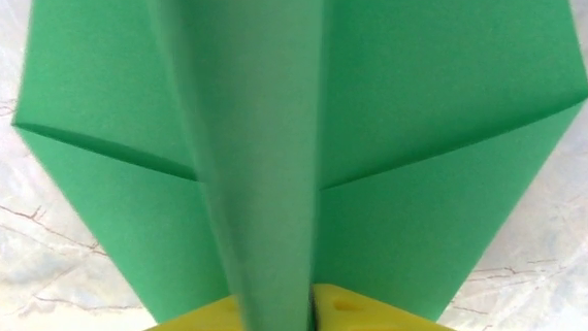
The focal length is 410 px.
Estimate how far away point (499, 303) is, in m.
0.09
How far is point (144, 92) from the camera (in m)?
0.08
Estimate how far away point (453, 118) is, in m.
0.08
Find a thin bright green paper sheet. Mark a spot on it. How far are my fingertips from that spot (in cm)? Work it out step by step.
Where the fingertips would meet: pixel (295, 303), depth ≈ 9.3 cm
Thin bright green paper sheet: pixel (414, 102), depth ≈ 7.7 cm
Ahead = object depth - fingertip depth = 7.7 - 9.3 = -1.6 cm
Right of the fingertips ≈ 2.2 cm
Down from the fingertips ≈ -4.4 cm
Total distance = √(ahead² + right² + down²) = √((-1.6)² + 2.2² + (-4.4)²) = 5.2 cm
